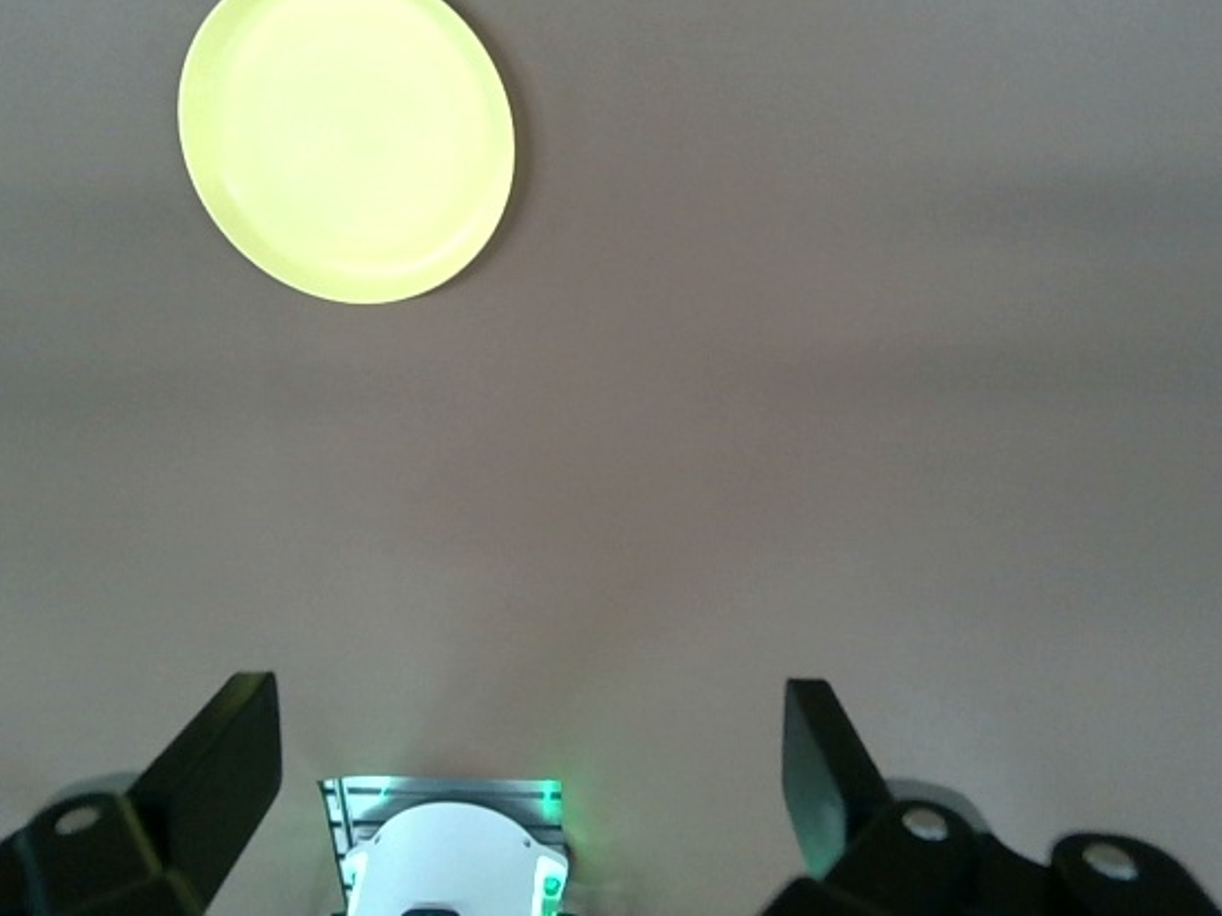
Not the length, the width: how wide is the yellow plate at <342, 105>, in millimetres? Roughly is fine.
185 mm.

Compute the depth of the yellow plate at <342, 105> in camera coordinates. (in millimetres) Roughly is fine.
476 mm.

